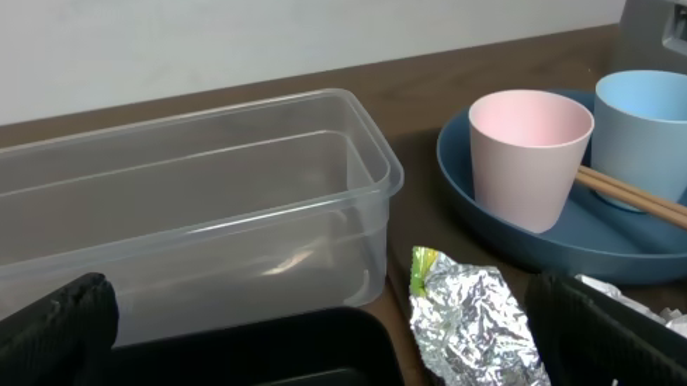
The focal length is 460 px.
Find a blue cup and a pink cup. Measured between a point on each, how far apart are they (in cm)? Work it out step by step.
Blue cup: pixel (659, 134), depth ≈ 27.9 cm
Pink cup: pixel (527, 155), depth ≈ 27.0 cm
Offset across the image ≈ 8.7 cm
Depth offset = 27.9 − 27.0 = 0.9 cm
Straight-line distance = √(offset across the image² + depth offset²) = √(8.7² + 0.9²) = 8.7 cm
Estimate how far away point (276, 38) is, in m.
0.59
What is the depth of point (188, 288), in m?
0.25
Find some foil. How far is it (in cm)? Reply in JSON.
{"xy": [475, 323], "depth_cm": 24.0}
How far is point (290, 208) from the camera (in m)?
0.23
